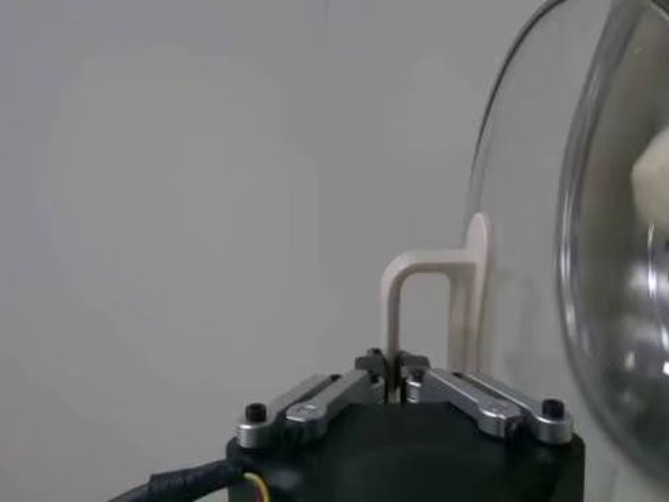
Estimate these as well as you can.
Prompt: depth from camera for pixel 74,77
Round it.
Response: Roughly 59 cm

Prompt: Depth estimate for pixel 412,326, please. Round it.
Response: Roughly 59 cm

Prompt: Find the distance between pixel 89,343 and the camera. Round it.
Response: Roughly 64 cm

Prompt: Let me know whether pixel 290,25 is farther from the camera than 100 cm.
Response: No

